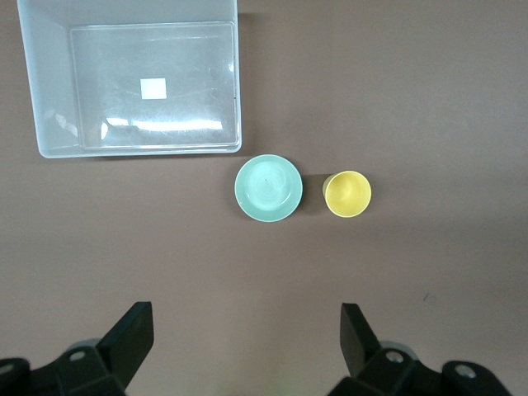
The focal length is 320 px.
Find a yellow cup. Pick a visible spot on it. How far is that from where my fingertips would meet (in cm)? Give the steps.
Where the fingertips would meet: pixel (246, 322), depth ≈ 16.4 cm
Yellow cup: pixel (347, 191), depth ≈ 57.3 cm
Forward = object depth - fingertip depth = 57.3 - 16.4 = 40.9 cm
Right of the fingertips ≈ 15.5 cm
Down from the fingertips ≈ -8.0 cm
Distance = sqrt(forward^2 + right^2 + down^2) = sqrt(40.9^2 + 15.5^2 + (-8.0)^2) = 44.5 cm
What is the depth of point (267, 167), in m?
0.598
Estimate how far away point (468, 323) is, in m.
0.654
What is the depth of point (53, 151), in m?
0.519
